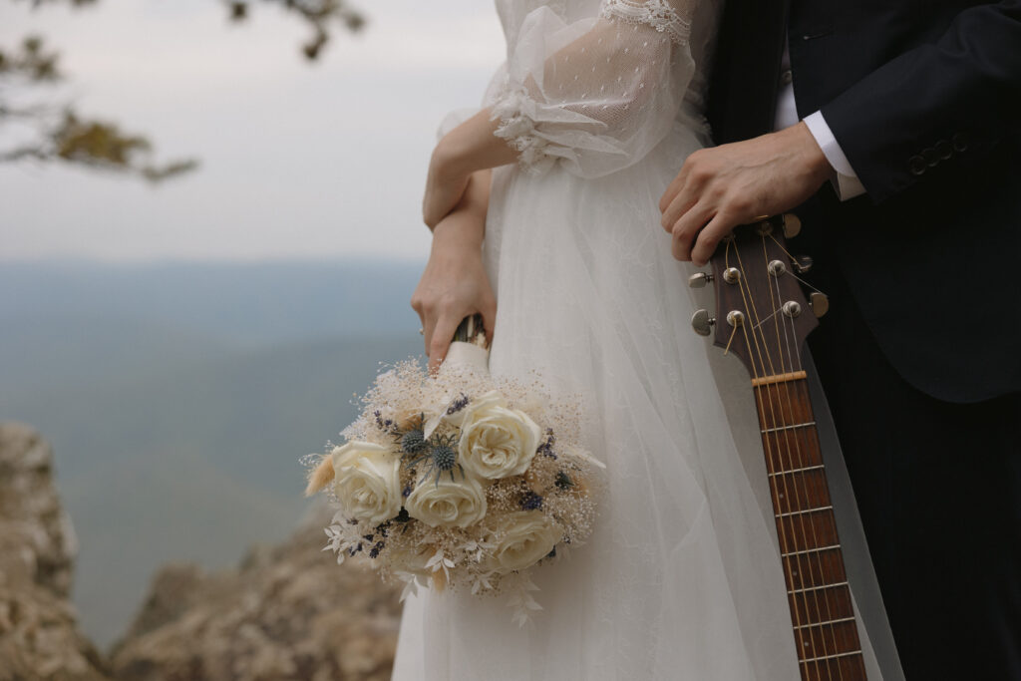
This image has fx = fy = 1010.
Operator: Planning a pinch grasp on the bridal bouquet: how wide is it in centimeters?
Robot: About 21.8 centimeters
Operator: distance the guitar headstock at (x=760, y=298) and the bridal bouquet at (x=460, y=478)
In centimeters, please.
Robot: About 27.6 centimeters
